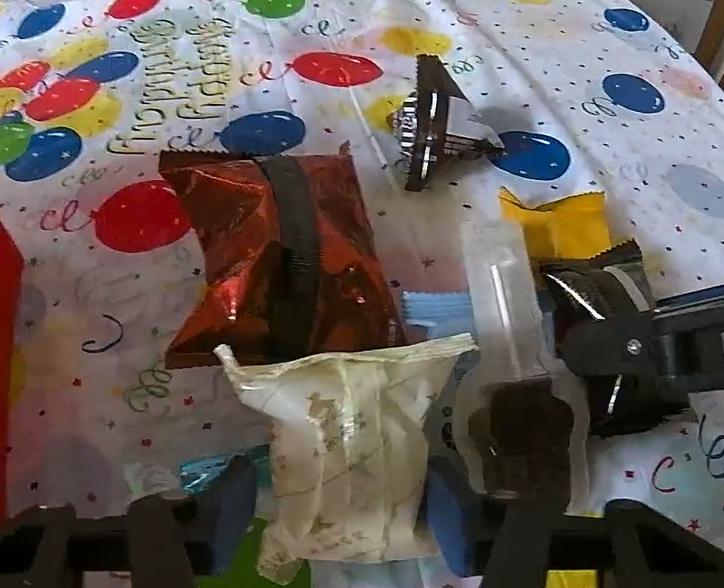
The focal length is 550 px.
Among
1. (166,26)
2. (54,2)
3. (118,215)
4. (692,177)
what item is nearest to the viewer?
(118,215)

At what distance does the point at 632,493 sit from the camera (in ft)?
0.59

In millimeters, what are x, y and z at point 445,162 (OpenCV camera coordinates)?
(42, -66, 270)

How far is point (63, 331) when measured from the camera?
0.21 m

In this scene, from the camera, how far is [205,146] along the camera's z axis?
0.27 m

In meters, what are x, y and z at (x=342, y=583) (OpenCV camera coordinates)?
(-0.006, 0.093, 0.160)

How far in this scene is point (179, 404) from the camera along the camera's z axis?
0.19 m

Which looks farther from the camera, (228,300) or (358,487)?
(228,300)

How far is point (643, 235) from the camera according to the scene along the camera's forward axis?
253mm

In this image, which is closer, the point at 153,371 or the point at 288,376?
the point at 288,376

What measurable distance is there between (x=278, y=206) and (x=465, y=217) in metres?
0.10

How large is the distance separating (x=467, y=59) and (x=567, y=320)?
205 millimetres

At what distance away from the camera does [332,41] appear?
1.089 feet

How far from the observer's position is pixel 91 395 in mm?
192

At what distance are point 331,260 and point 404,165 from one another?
10.1 centimetres

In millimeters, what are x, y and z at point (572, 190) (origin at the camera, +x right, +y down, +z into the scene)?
(107, -54, 265)

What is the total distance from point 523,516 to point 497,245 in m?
0.12

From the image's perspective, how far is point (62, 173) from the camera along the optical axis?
260 mm

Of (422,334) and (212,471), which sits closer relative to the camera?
(212,471)

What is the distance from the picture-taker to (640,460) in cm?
18.8

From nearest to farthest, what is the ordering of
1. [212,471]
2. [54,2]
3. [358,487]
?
[358,487], [212,471], [54,2]

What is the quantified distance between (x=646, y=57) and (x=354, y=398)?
386 mm

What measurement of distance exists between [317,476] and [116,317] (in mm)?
125
